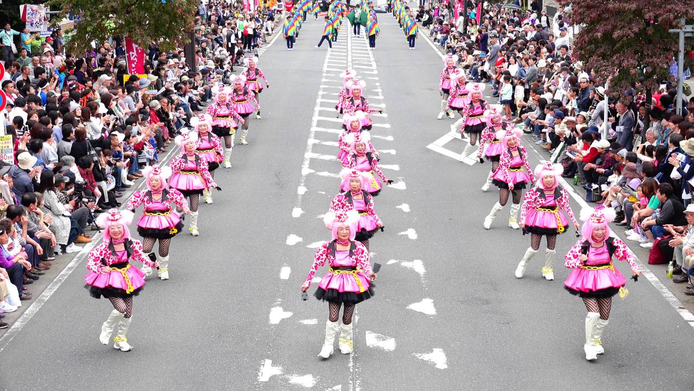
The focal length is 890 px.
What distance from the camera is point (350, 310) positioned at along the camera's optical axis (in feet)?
35.5

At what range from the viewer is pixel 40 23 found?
2650cm

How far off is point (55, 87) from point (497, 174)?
13379 millimetres

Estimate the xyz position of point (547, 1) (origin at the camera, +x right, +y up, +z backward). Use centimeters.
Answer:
(1204, 1162, -5328)

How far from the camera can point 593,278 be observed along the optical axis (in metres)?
10.9

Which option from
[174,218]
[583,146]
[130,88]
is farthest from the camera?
[130,88]

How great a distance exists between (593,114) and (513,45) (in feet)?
38.4

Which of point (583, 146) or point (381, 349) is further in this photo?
point (583, 146)

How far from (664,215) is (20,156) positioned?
10785 mm

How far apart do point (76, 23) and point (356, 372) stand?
791 inches

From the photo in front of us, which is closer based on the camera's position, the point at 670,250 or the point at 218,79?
the point at 670,250

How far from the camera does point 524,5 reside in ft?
165

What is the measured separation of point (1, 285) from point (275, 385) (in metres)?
4.49

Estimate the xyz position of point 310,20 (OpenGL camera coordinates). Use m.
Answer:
(-2.73, 13.01, -66.38)

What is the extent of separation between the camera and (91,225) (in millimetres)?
16688

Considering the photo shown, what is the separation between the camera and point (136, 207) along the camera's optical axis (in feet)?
43.5

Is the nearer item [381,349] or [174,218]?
[381,349]

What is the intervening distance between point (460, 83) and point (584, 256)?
13726mm

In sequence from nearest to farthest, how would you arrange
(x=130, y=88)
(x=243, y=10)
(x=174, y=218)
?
(x=174, y=218)
(x=130, y=88)
(x=243, y=10)

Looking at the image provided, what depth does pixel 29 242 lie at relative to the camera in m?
13.9

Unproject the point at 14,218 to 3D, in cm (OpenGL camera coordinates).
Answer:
(-502, -34, -1345)

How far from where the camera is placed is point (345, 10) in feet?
203

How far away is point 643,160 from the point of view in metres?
16.9
